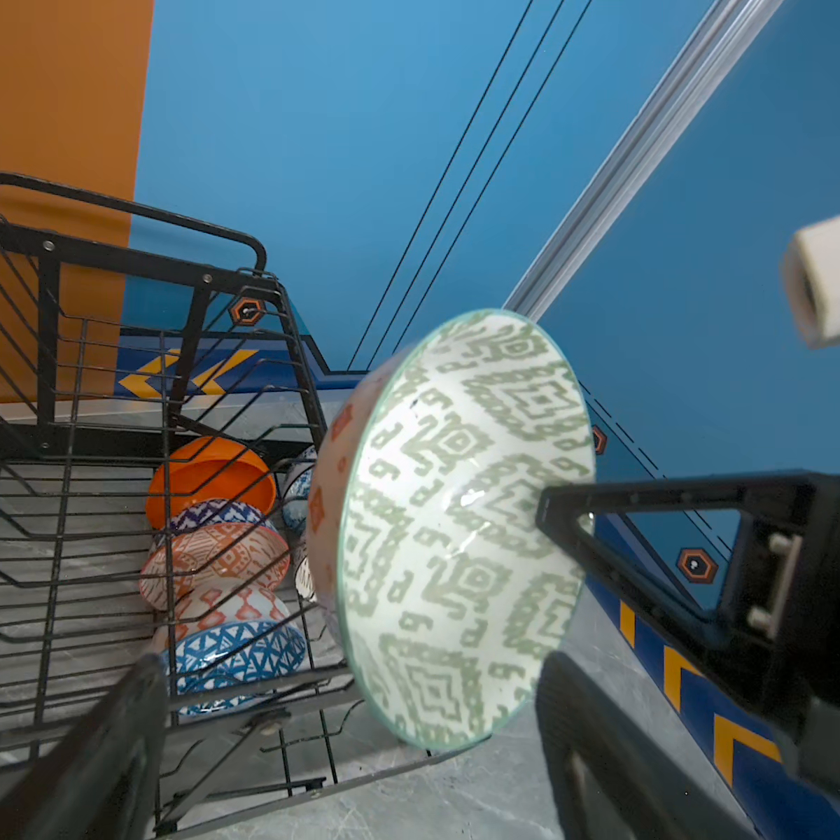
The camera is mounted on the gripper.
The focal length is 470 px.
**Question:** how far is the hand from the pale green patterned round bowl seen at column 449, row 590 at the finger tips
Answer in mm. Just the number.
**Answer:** 93

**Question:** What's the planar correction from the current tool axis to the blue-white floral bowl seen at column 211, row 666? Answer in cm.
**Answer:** left 8.6 and down 17.4

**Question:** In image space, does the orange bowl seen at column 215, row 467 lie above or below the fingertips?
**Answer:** above

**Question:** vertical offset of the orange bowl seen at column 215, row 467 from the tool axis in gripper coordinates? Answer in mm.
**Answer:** down 130

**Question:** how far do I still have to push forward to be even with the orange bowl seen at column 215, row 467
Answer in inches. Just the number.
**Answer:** 10.9

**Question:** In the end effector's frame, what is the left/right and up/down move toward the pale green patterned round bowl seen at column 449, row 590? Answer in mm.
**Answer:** right 37 and down 49

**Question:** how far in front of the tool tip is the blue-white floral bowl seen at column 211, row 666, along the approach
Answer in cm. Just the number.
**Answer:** 13.4

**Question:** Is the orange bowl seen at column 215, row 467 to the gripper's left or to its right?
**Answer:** left

